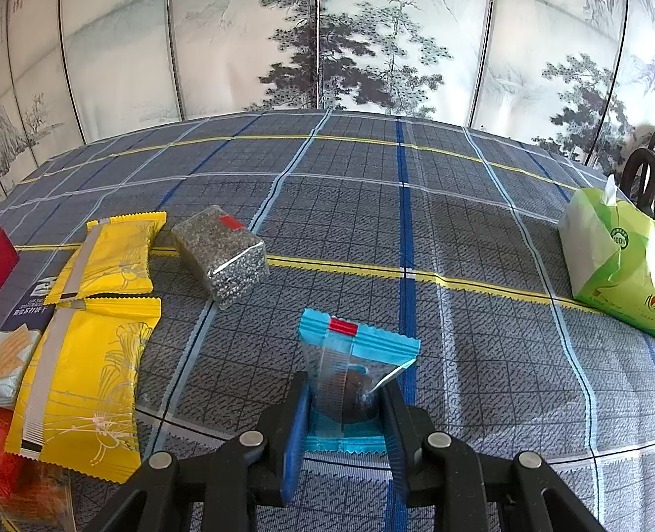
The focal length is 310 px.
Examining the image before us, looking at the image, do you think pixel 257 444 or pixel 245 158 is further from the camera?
pixel 245 158

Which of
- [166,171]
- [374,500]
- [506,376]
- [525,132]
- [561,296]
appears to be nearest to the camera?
[374,500]

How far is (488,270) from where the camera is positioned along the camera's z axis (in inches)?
6.91

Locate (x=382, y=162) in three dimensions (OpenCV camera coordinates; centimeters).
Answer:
(5.3, -10.4, 28.6)

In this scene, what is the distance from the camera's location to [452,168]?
286 millimetres

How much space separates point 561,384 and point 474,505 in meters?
0.12

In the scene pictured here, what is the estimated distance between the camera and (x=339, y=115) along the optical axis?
0.42m

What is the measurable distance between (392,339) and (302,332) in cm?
2.9

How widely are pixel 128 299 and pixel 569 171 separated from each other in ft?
1.80

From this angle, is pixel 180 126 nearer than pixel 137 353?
No

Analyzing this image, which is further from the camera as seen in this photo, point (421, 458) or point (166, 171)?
point (166, 171)

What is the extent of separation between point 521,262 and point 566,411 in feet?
0.36

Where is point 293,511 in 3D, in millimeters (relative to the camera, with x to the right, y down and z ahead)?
(-14, 89, 84)

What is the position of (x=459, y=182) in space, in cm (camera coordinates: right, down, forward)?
(12.3, -8.2, 26.3)

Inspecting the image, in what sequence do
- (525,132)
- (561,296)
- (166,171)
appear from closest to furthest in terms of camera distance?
(561,296), (166,171), (525,132)

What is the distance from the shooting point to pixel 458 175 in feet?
0.90

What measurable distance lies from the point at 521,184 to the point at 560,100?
823mm

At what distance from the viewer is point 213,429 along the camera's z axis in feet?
0.35

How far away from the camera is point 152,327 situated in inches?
5.65

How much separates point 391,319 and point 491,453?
0.267 ft

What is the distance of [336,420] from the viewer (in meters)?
0.10

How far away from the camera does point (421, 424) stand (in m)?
0.08

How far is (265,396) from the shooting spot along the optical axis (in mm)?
120
